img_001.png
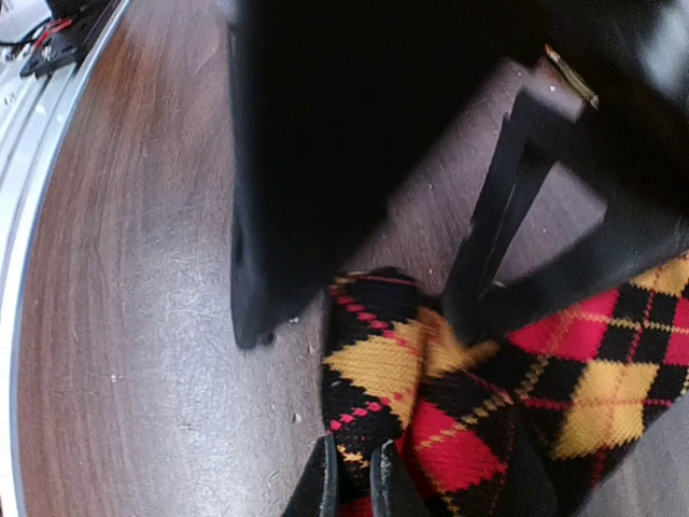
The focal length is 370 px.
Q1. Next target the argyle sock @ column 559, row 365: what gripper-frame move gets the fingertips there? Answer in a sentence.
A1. Move the gripper 68 mm right, 12 mm up and 19 mm forward.

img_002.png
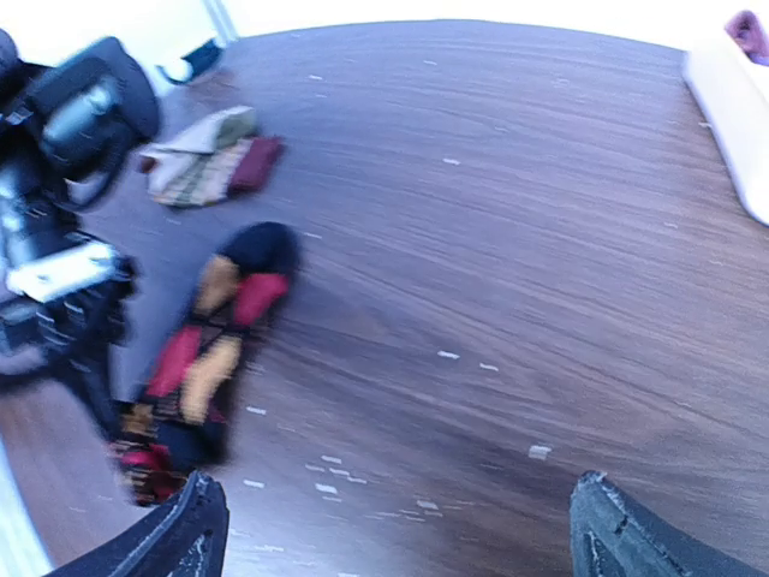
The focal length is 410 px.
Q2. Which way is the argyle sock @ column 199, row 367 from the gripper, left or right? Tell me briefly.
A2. left

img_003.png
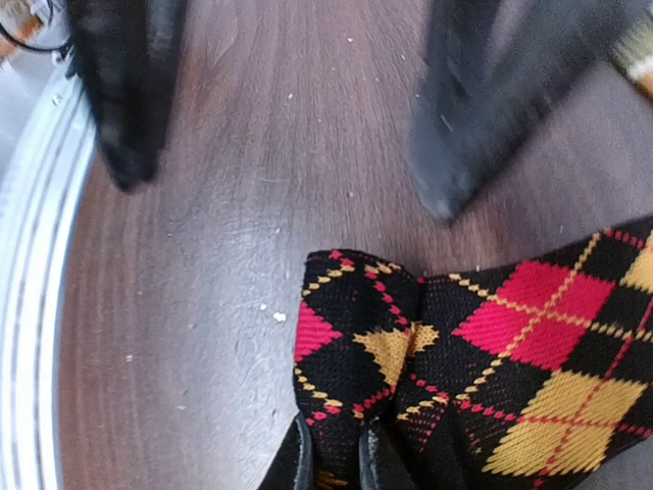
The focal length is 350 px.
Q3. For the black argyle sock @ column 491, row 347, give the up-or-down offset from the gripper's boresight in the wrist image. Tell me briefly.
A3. 21 mm up.

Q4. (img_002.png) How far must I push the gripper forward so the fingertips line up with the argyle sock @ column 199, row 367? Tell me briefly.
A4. 125 mm more.

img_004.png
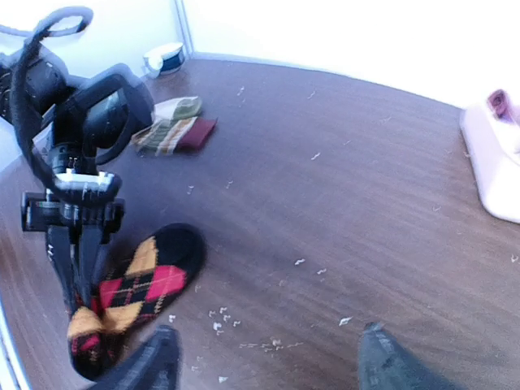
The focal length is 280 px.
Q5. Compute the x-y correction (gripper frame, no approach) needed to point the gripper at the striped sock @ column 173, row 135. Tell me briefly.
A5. 143 mm left and 7 mm up, then it's aligned.

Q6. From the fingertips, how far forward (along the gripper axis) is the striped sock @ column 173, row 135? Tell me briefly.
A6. Around 344 mm to go.

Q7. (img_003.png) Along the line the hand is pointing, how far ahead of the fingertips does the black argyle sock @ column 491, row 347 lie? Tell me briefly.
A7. 10 mm from the fingertips.

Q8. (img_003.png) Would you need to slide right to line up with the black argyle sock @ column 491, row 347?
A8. Yes.

